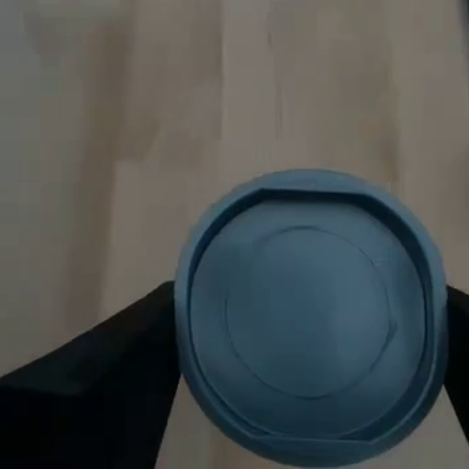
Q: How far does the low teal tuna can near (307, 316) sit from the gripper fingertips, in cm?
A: 1.0 cm.
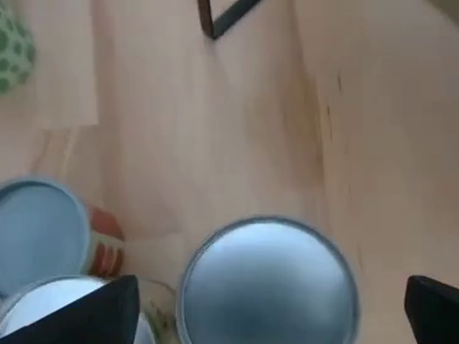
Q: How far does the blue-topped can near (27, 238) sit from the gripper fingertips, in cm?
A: 15.3 cm.
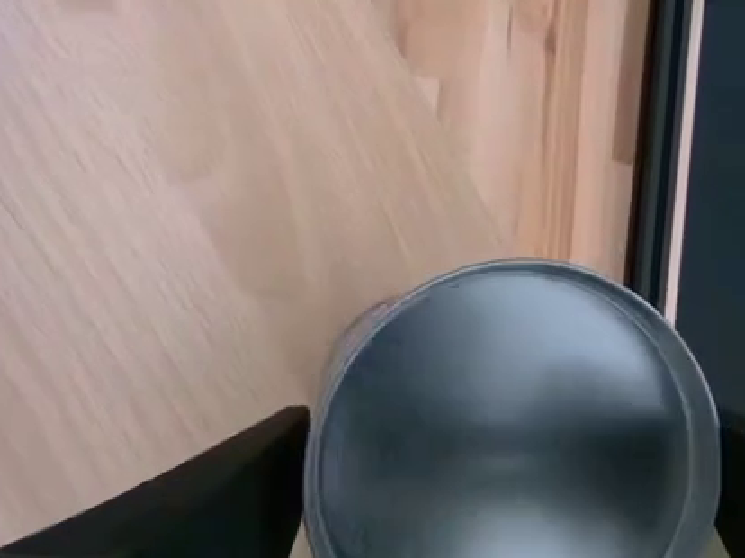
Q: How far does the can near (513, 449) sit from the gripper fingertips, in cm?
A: 0.5 cm.
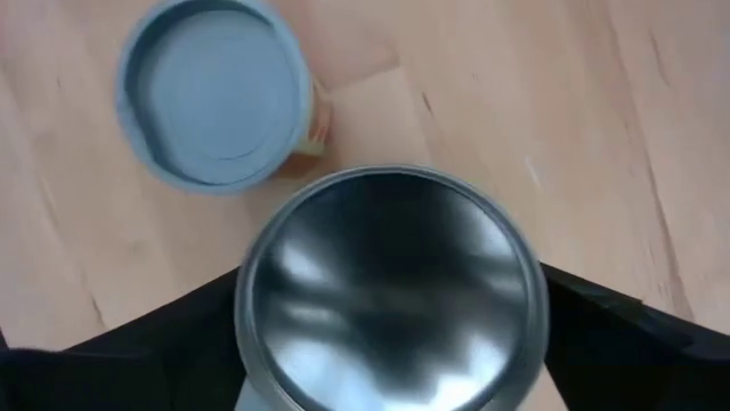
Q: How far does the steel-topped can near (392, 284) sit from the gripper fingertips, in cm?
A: 2.7 cm.
